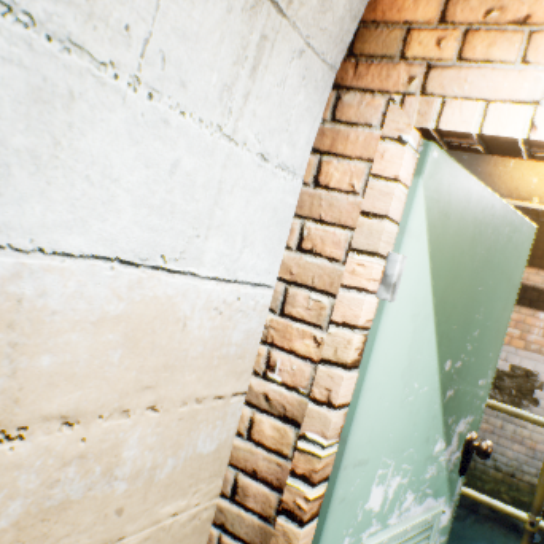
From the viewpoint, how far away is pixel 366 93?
145 cm

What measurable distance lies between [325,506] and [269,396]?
0.35 metres

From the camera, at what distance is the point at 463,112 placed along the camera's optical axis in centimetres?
126

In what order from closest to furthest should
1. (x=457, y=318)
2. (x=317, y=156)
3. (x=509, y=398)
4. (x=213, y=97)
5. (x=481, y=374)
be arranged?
(x=213, y=97), (x=317, y=156), (x=457, y=318), (x=481, y=374), (x=509, y=398)

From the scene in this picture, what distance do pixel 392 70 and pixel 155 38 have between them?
70 cm

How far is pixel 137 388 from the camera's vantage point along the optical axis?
3.89ft

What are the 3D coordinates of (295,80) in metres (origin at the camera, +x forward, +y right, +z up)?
(1.37, 0.07, 0.51)

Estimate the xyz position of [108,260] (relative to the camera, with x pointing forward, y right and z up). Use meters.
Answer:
(1.04, -0.31, 0.02)

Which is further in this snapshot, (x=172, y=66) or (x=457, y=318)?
(x=457, y=318)

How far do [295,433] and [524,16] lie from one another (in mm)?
1260

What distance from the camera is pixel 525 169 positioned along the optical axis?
3.83 meters

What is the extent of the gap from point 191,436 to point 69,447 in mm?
387

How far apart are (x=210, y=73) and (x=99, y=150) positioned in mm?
324

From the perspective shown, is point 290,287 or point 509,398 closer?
point 290,287

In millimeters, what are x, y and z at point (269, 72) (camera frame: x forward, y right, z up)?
(1284, 1, 493)

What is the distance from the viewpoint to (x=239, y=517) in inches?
60.2

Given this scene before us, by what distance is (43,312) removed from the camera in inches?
37.6

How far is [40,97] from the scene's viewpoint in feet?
2.83

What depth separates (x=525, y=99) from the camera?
1.21 metres

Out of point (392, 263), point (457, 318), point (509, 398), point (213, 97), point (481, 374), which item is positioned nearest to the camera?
point (213, 97)

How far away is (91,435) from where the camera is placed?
111 centimetres

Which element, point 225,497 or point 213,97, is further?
point 225,497

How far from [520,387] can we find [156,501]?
16.5 ft
